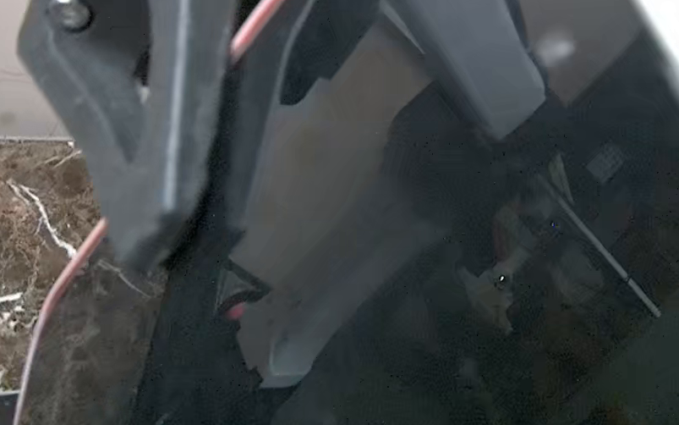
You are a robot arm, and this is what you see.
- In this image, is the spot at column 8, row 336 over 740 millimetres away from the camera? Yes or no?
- No.
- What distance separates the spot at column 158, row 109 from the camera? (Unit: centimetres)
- Roughly 8.7 centimetres.
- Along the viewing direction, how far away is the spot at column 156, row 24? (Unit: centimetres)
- It's 9.2 centimetres away.
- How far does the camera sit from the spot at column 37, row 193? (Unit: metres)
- Depth: 0.668 metres.
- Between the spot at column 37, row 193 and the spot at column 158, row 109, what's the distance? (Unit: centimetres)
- Looks like 64.8 centimetres.
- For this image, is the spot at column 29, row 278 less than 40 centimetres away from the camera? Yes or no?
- No.
